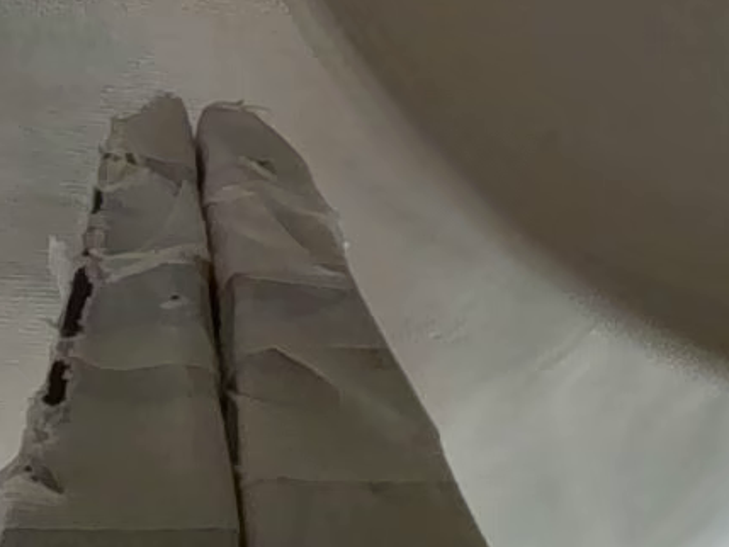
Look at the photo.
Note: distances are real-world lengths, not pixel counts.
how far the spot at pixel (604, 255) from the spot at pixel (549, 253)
0.9 cm
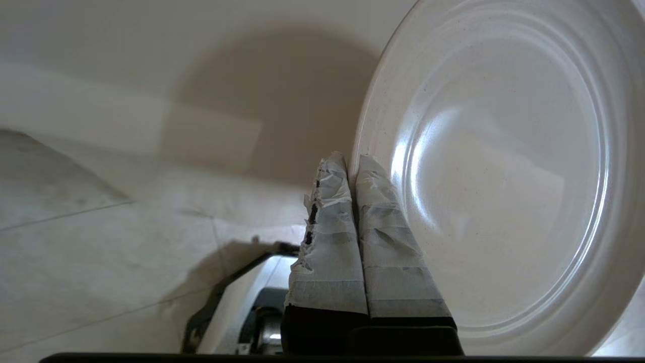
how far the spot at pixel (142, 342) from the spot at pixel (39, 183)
55.6 cm
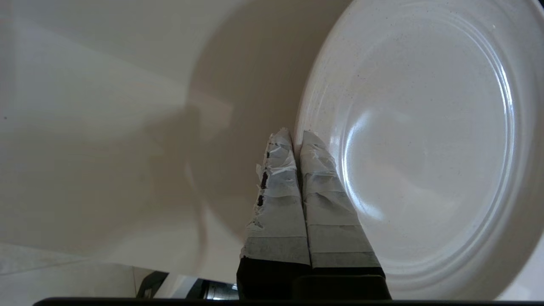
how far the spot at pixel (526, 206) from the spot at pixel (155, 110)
24.9 cm
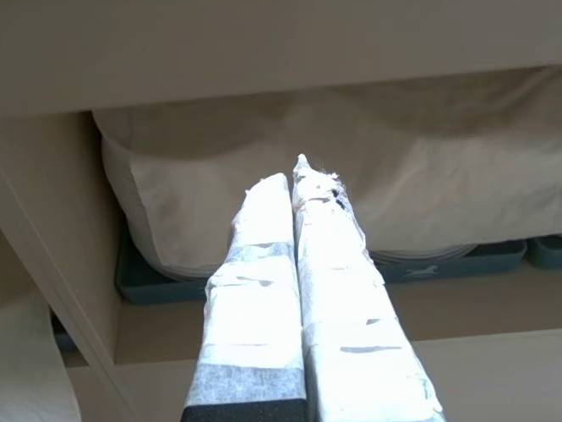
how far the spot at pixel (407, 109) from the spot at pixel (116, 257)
41.7 cm
